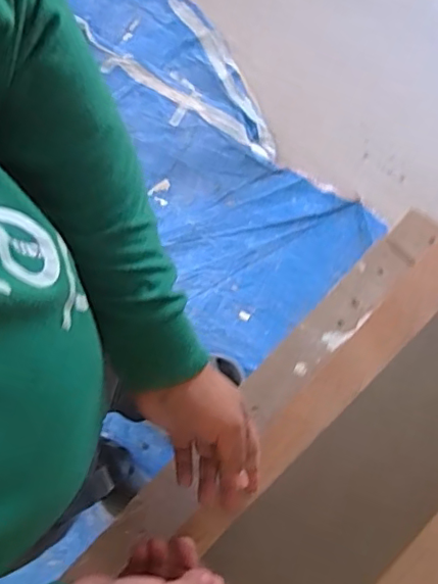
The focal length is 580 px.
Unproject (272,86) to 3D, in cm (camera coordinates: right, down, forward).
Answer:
(13.9, -52.5, 163.9)

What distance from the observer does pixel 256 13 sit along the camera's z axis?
5.648 feet

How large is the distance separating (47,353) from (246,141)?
4.242 ft

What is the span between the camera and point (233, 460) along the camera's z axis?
45.5 centimetres

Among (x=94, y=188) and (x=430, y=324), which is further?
(x=430, y=324)

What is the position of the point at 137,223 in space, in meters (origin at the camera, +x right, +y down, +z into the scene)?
(-0.056, -0.044, 0.413)

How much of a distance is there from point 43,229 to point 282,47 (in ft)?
4.90

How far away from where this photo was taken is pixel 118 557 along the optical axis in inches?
20.12

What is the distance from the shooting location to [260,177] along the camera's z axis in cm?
151.3

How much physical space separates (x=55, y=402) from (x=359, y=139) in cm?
138.9

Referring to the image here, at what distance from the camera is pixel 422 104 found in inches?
62.43

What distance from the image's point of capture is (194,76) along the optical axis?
5.331ft

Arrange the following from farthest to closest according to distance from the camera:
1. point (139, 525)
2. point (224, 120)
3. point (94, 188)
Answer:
1. point (224, 120)
2. point (139, 525)
3. point (94, 188)

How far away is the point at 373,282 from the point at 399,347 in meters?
0.08

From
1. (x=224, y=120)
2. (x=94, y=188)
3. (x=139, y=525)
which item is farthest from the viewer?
(x=224, y=120)

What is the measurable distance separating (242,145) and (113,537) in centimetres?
117.5

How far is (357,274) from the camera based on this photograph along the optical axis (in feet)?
2.02

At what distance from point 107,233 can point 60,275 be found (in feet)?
0.24

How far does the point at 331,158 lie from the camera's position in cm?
155.0

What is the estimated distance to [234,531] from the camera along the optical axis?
1.740 feet

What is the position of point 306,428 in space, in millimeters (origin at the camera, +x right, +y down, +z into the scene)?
(84, 132, 546)

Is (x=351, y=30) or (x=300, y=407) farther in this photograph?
(x=351, y=30)
